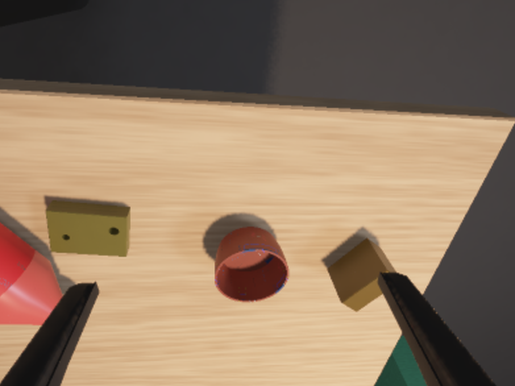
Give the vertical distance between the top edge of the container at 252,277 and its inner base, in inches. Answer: 1.3 inches
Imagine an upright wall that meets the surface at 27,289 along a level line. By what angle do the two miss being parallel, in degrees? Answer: 33 degrees
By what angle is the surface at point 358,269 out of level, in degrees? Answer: 90 degrees
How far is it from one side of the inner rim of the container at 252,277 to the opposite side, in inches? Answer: 2.5 inches
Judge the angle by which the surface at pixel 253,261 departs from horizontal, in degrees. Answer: 0 degrees
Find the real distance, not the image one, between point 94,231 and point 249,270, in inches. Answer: 6.1 inches
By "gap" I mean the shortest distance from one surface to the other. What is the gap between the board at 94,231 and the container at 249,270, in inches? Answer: 3.1 inches
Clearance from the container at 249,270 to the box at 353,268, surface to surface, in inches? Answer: 2.3 inches
